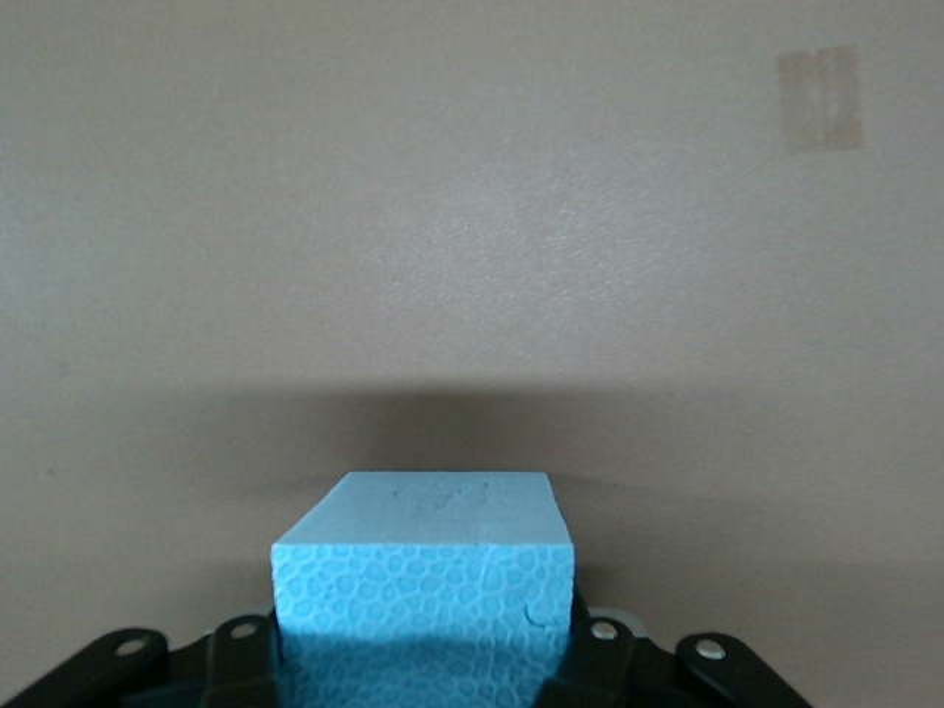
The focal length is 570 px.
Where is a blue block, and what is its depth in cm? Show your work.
Pixel: (424, 583)
Edges: (275, 590), (571, 590)
Apparent size = 571 - 275 = 296 px
True size ≈ 5.7 cm
Distance = focal length * true size / apparent size = 570 * 5.7 / 296 = 11.0 cm
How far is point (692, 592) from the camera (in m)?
0.15
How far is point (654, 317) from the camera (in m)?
0.15
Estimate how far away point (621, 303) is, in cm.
15.1
